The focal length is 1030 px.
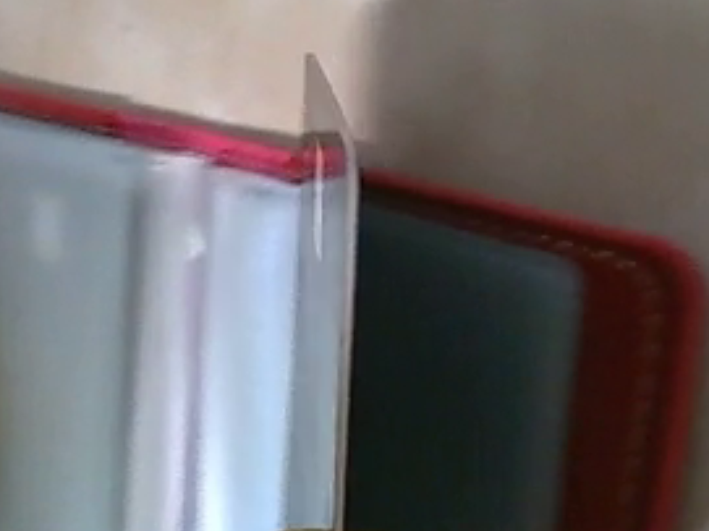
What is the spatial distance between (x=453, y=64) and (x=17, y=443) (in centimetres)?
11.1

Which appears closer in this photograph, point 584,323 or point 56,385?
point 584,323

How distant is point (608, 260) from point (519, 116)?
20 mm

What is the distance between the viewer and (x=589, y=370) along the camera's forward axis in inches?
4.20

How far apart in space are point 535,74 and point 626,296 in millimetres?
27

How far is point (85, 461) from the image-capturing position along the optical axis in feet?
0.555

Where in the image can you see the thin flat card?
[325, 268]

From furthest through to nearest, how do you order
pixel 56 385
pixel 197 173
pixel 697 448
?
pixel 56 385
pixel 197 173
pixel 697 448

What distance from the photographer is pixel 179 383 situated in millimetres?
150

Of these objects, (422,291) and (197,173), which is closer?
(422,291)

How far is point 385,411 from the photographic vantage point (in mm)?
124

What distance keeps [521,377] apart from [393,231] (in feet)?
0.075

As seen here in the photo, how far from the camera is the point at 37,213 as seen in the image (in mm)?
171

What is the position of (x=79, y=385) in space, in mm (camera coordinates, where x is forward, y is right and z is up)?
(167, -45, -19)

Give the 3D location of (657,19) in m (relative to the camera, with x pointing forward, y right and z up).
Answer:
(0.102, 0.030, 0.025)

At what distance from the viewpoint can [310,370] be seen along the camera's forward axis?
130mm

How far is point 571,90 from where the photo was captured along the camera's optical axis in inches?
4.30

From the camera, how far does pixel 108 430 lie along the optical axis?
0.536 feet
